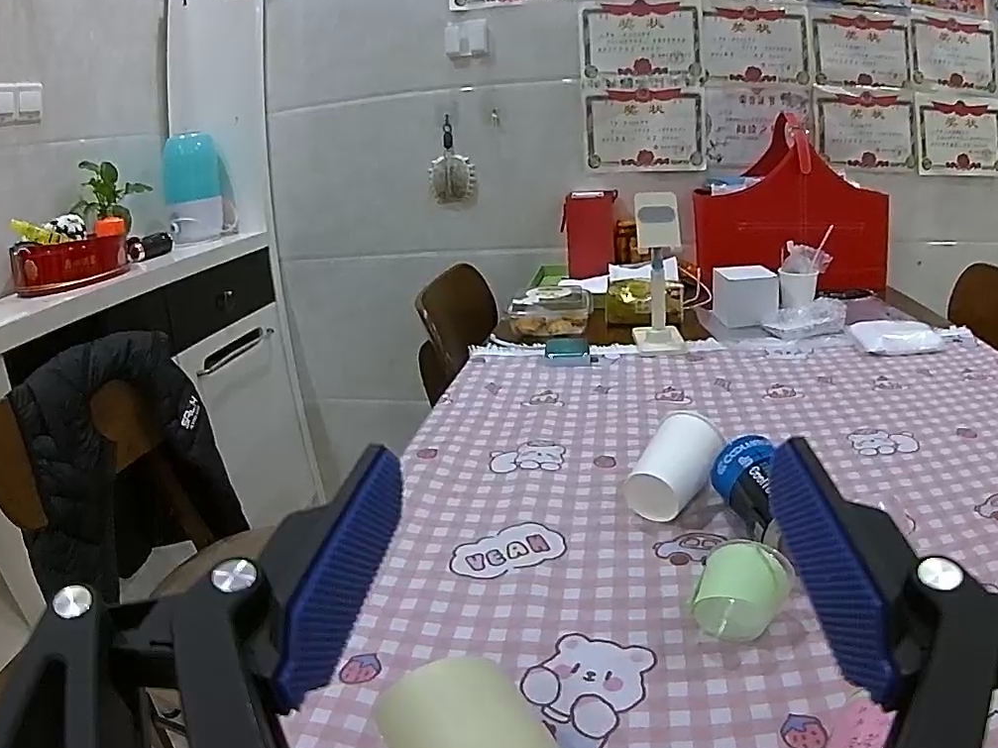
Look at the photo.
Quick one: the white paper cup at <668, 477> narrower than 15 cm? Answer yes or no. Yes
I need the dark jacket at <107, 526> at the white paper cup at <668, 477>. Do I move it left or right in the picture? right
Tell me whether the dark jacket at <107, 526> is left or right of the pale green cup at <739, 592> in the image. left
